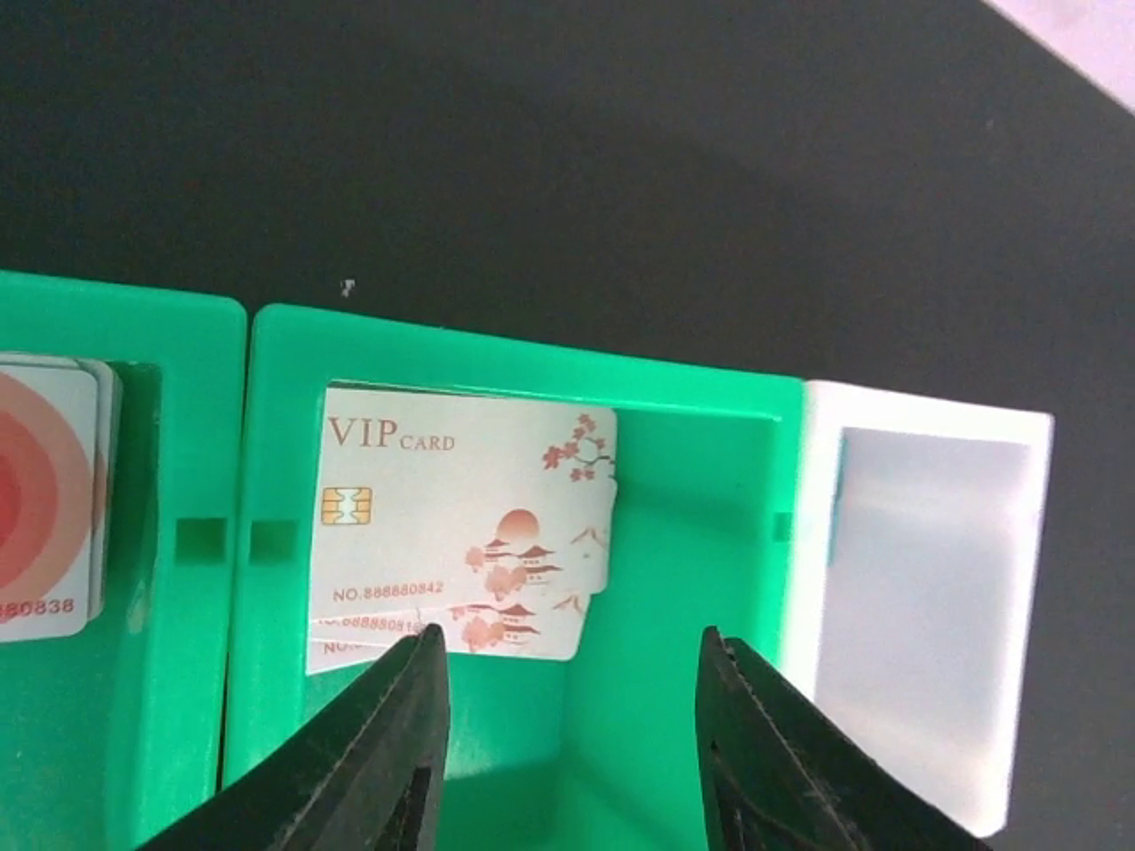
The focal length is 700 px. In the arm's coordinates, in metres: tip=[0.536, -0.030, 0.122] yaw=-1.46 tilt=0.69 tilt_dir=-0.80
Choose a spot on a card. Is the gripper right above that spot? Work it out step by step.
Card: pixel (48, 403)
Where the gripper would land: (385, 554)
Gap right in the image ≈ -0.065 m
Gap up in the image ≈ 0.036 m
Image right, in the arm's axes = (cos(yaw), sin(yaw)) = (cos(-1.46), sin(-1.46)) = (0.111, -0.994)
Image up, in the arm's axes = (-sin(yaw), cos(yaw)) = (0.994, 0.111)
Move = gap right × image right + gap up × image up = -0.065 × (0.111, -0.994) + 0.036 × (0.994, 0.111) = (0.029, 0.069) m
New position = tip + move = (0.536, -0.030) + (0.029, 0.069) = (0.565, 0.039) m
Distance to move = √(0.029² + 0.069²) = 0.075 m
Lined up (within 0.02 m)? 0.075 ≥ 0.02, so no
